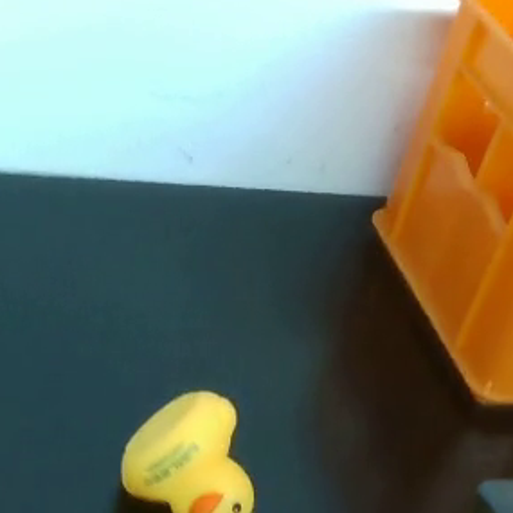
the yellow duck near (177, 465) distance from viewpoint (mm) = 379
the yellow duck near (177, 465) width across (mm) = 48
